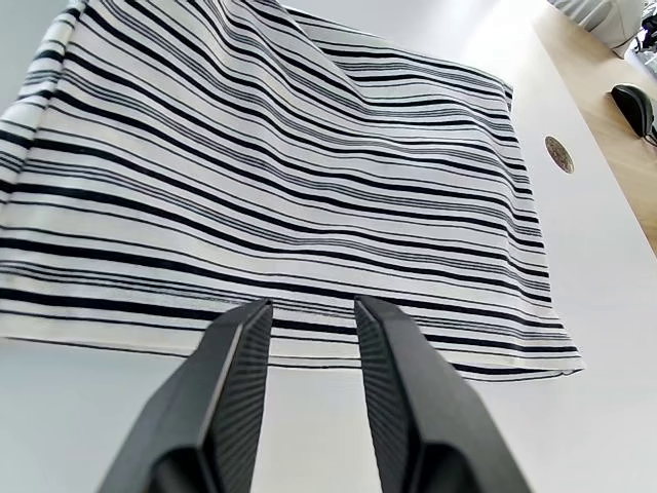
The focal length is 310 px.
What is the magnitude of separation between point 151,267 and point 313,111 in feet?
0.461

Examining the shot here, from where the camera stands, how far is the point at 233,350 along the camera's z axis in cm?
6.8

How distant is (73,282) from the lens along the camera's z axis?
0.381 feet

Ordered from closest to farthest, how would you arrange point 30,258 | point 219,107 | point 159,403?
point 159,403 < point 30,258 < point 219,107

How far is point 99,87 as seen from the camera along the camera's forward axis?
0.437ft

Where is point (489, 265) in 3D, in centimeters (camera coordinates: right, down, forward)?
(10.7, -0.3, 20.4)

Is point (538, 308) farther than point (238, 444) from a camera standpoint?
Yes

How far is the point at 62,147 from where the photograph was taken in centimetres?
12.2

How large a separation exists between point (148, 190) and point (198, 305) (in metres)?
0.054

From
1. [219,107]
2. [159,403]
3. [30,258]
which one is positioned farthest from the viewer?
[219,107]

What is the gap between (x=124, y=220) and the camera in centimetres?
12.7

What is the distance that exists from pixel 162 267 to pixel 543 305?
9.24 inches

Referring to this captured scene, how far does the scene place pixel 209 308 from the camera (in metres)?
0.136

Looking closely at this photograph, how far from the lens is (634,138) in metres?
0.483

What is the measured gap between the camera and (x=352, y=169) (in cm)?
19.7

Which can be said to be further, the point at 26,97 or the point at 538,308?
the point at 538,308

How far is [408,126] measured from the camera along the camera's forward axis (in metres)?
0.223

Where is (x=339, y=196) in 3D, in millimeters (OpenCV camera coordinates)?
(8, -44, 188)

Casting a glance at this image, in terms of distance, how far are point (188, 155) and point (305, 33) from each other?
0.130m

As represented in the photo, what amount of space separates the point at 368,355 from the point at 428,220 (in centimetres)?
14.2

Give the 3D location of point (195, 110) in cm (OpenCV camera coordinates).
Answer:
(-6.7, -8.2, 16.1)
